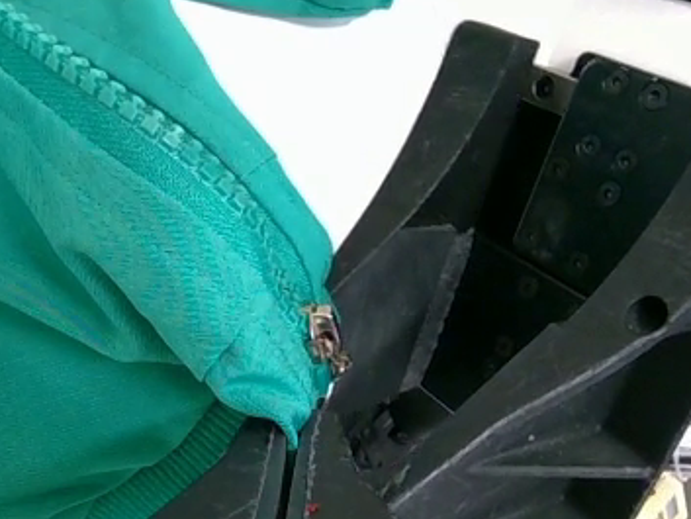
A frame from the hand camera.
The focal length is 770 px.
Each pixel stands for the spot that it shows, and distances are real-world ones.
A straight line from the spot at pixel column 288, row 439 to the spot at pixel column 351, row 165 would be forty centimetres long.
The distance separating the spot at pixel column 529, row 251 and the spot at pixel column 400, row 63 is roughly forty-one centimetres.
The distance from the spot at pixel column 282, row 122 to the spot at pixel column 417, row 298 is twenty-nine centimetres.
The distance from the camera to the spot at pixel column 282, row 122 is forty-seven centimetres.
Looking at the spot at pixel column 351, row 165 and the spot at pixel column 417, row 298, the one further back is the spot at pixel column 351, row 165.
